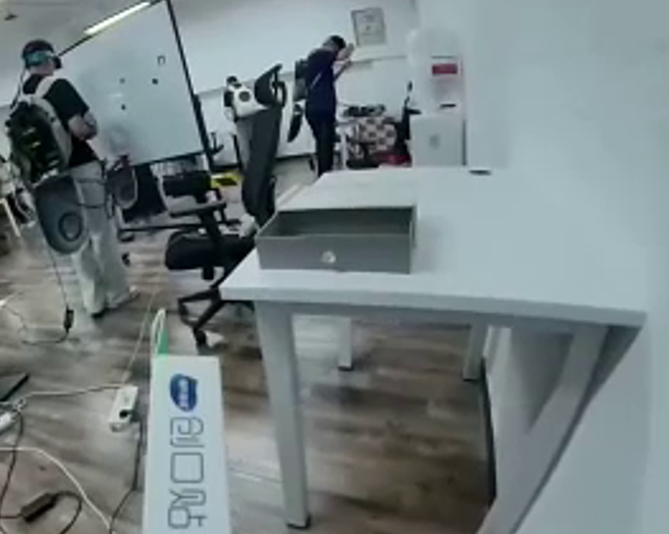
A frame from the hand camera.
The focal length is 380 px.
(1) Determine the additional camera distance of the spot at (x=189, y=283) over the grey box @ (x=337, y=237). Give it in m.
Solution: 1.88 metres
(2) Range to the spot at (x=535, y=293)? Give it in m.
Solution: 0.51 metres
(3) What's the range from the camera to the spot at (x=90, y=24)? Give it in m.
Solution: 4.78 metres
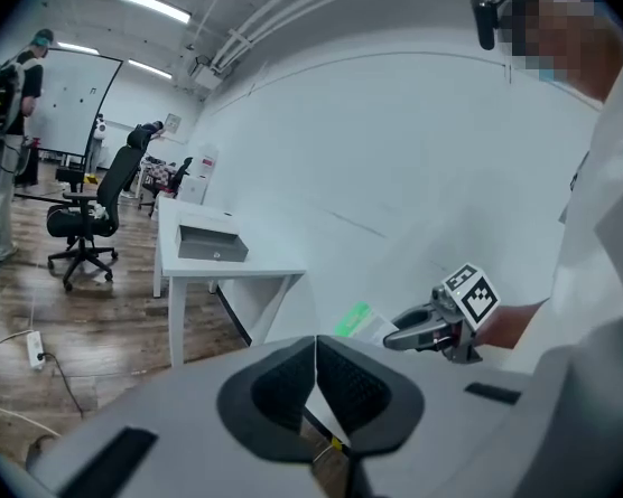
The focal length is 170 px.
(4) Determine the additional camera distance of the spot at (x=183, y=172) over the spot at (x=294, y=103). Give it in m.
Solution: 0.91 metres
(5) Range to the bandage box @ (x=359, y=320)? Give it in m.
Solution: 0.24 metres
(6) What's the range from the camera to the spot at (x=421, y=281)? Give it in m.
Solution: 0.52 metres
